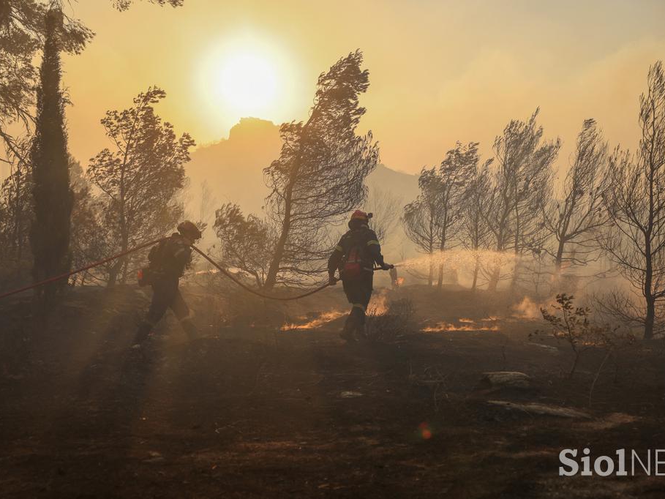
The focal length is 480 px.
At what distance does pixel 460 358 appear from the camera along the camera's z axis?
300 inches

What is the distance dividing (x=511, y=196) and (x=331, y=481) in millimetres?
26687

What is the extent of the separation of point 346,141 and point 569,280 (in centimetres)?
2017

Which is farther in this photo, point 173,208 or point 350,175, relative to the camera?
point 173,208

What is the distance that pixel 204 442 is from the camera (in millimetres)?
4013

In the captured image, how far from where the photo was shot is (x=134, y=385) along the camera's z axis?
5.98 metres

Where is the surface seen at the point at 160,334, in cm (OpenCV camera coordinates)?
(-397, 196, 1115)

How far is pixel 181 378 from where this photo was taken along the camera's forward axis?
645 cm

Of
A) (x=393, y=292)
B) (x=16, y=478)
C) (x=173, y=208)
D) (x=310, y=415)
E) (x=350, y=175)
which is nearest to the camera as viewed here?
(x=16, y=478)

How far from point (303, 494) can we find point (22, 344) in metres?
7.88

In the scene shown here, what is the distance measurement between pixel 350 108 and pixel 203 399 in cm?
1054

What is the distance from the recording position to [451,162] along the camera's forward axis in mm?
27842

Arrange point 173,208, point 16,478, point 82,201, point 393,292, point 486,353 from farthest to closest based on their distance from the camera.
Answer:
point 393,292 > point 82,201 > point 173,208 > point 486,353 > point 16,478

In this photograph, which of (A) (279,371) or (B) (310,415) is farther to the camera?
(A) (279,371)

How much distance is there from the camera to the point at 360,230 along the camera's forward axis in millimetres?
8886

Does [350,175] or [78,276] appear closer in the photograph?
[350,175]

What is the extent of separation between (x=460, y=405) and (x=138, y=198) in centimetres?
1310

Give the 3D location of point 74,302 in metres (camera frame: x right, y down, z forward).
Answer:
(-6.86, 1.41, 12.91)

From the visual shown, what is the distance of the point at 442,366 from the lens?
7015 mm

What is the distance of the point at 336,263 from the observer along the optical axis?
9.05 m

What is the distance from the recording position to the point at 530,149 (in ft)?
89.4

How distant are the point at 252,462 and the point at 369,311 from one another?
15.0m

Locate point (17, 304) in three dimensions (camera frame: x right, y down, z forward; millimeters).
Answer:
(-8085, 1398, 12482)
